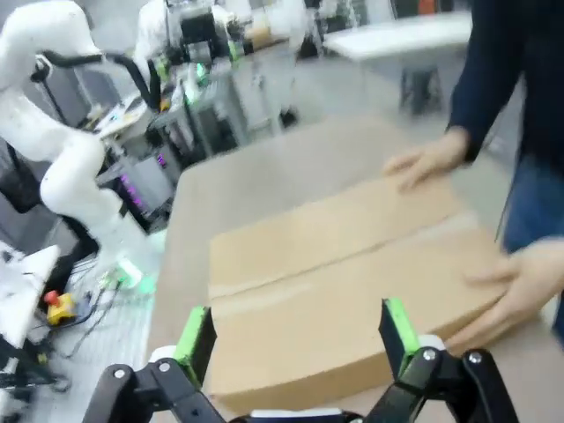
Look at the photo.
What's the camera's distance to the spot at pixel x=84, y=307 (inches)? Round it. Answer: Its depth is about 30 in.
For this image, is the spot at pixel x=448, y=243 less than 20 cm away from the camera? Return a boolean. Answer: False
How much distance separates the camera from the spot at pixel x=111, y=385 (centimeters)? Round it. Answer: 9 cm, roughly.
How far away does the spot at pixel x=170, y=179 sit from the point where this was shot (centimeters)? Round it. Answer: Roughly 232 cm.
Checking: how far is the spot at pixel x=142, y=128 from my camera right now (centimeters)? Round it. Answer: Roughly 211 cm from the viewpoint.
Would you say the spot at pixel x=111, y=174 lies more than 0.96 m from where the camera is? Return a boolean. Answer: True
